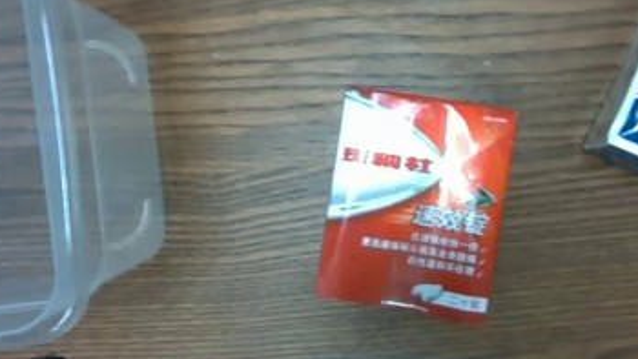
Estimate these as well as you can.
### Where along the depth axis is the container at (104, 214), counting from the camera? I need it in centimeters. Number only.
21.9

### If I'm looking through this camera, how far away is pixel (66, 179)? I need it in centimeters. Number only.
18.3

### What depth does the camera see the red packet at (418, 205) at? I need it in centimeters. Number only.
23.6

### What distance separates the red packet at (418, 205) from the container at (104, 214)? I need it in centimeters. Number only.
11.9

